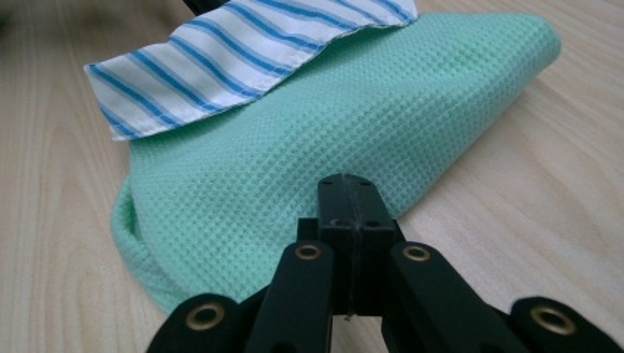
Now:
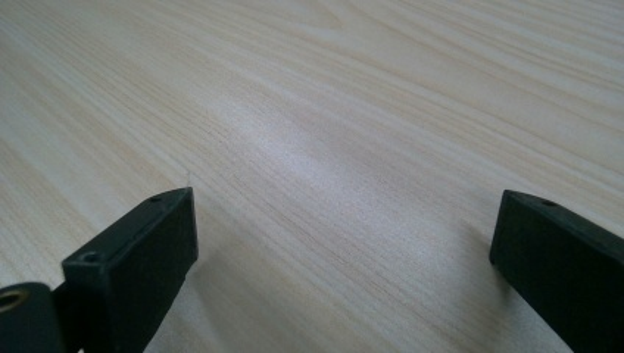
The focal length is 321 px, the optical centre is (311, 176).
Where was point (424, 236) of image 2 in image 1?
out of view
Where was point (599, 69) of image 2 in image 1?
out of view
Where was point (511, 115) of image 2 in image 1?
out of view
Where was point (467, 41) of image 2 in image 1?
out of view
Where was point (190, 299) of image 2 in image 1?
out of view
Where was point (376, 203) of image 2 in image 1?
out of view
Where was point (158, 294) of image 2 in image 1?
on the gripper
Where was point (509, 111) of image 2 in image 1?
out of view
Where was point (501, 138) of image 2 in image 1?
out of view
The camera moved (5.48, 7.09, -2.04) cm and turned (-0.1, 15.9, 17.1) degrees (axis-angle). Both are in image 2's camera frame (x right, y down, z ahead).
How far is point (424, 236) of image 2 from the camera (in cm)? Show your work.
In image 1: out of view, so can't triangulate
Depth ≈ 10.2 cm
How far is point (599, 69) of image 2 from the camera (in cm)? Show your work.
In image 1: out of view, so can't triangulate
Depth ≈ 13.1 cm
